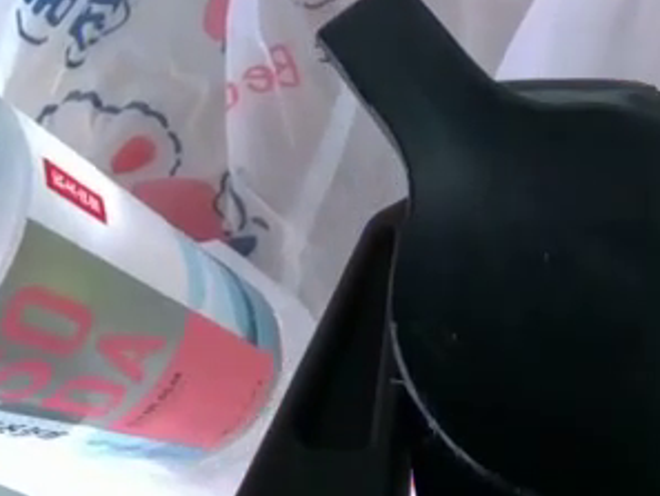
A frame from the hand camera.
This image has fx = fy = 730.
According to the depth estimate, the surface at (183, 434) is 0.180 m from the camera.
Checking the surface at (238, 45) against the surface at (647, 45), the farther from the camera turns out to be the surface at (238, 45).
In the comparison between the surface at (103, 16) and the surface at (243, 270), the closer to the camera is the surface at (243, 270).
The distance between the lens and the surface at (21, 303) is 0.122 m.
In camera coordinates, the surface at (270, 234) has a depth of 0.265 m.
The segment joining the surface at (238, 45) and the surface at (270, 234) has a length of 0.073 m.
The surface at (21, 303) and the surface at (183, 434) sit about 0.069 m from each other.
